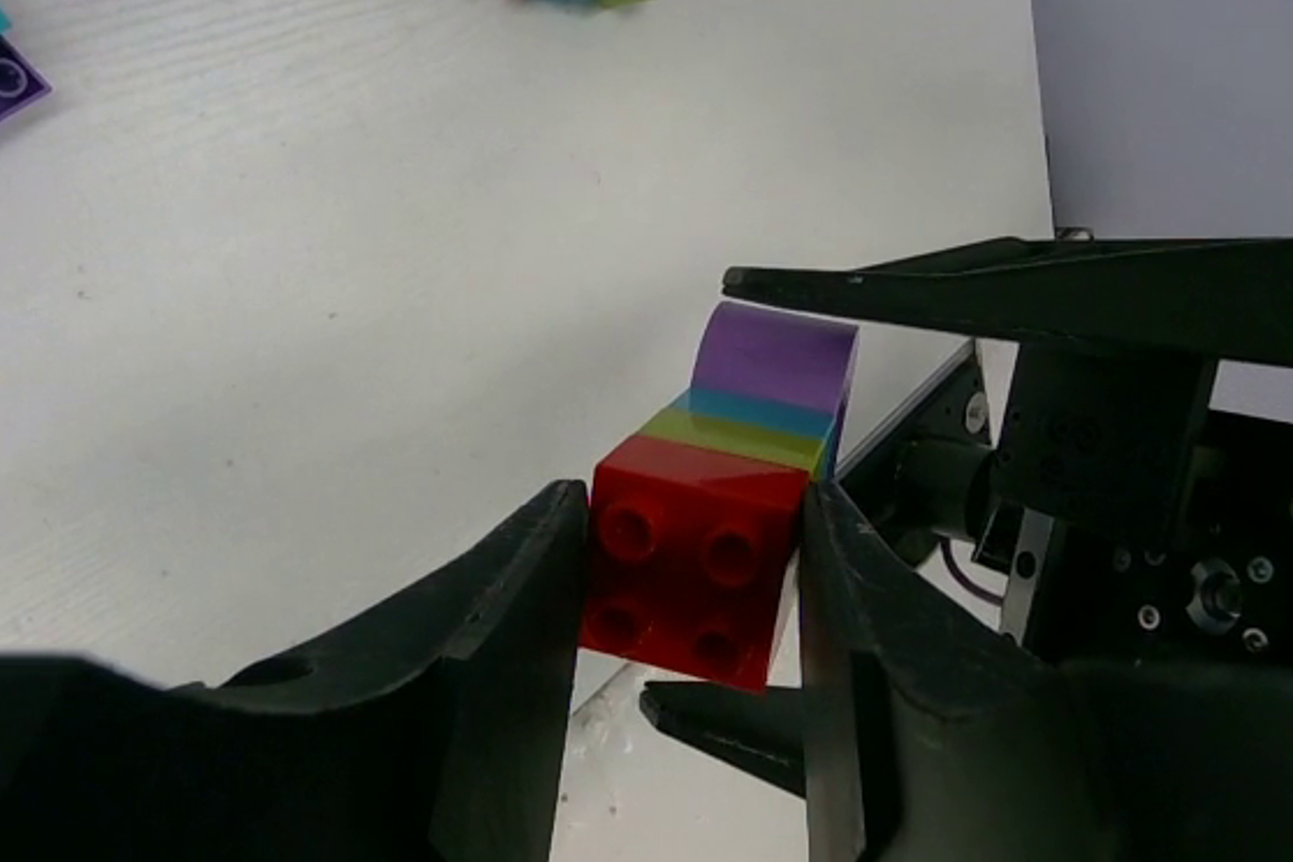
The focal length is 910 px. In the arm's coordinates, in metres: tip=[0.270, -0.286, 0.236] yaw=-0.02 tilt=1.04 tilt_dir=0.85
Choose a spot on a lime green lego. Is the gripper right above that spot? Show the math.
Lime green lego: pixel (675, 425)
Where the gripper would land: (217, 376)
Offset right in the picture ≈ 0.012 m
Offset up in the picture ≈ 0.009 m (as if seen from straight overhead; perspective puts the point's pixel below the landing spot)
Picture right, in the arm's axes = (cos(yaw), sin(yaw)) = (cos(-0.02), sin(-0.02)) = (1.000, -0.020)
Picture up, in the arm's axes = (-sin(yaw), cos(yaw)) = (0.020, 1.000)
Move = offset right × picture right + offset up × picture up = 0.012 × (1.000, -0.020) + 0.009 × (0.020, 1.000) = (0.012, 0.009) m
Target = tip + move = (0.270, -0.286) + (0.012, 0.009) = (0.282, -0.277) m
Length of the move = √(0.012² + 0.009²) = 0.015 m
Lined up (within 0.02 m)? 0.015 < 0.02, so yes
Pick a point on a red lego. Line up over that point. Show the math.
Red lego: pixel (691, 522)
Where the gripper would land: (217, 376)
Offset right in the picture ≈ -0.009 m (as if seen from straight overhead; perspective puts the point's pixel right of the landing spot)
Offset up in the picture ≈ 0.001 m
Picture right, in the arm's axes = (cos(yaw), sin(yaw)) = (cos(-0.02), sin(-0.02)) = (1.000, -0.020)
Picture up, in the arm's axes = (-sin(yaw), cos(yaw)) = (0.020, 1.000)
Move = offset right × picture right + offset up × picture up = -0.009 × (1.000, -0.020) + 0.001 × (0.020, 1.000) = (-0.009, 0.001) m
Target = tip + move = (0.270, -0.286) + (-0.009, 0.001) = (0.261, -0.285) m
Length of the move = √((-0.009)² + 0.001²) = 0.009 m
Lined up before the move (within 0.02 m)? 0.009 < 0.02, so yes
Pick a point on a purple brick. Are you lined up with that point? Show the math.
Purple brick: pixel (758, 351)
Where the gripper would land: (217, 376)
Offset right in the picture ≈ 0.044 m
Offset up in the picture ≈ 0.020 m
Picture right, in the arm's axes = (cos(yaw), sin(yaw)) = (cos(-0.02), sin(-0.02)) = (1.000, -0.020)
Picture up, in the arm's axes = (-sin(yaw), cos(yaw)) = (0.020, 1.000)
Move = offset right × picture right + offset up × picture up = 0.044 × (1.000, -0.020) + 0.020 × (0.020, 1.000) = (0.044, 0.019) m
Target = tip + move = (0.270, -0.286) + (0.044, 0.019) = (0.314, -0.267) m
Length of the move = √(0.044² + 0.019²) = 0.048 m
Lined up (within 0.02 m)? 0.048 ≥ 0.02, so no
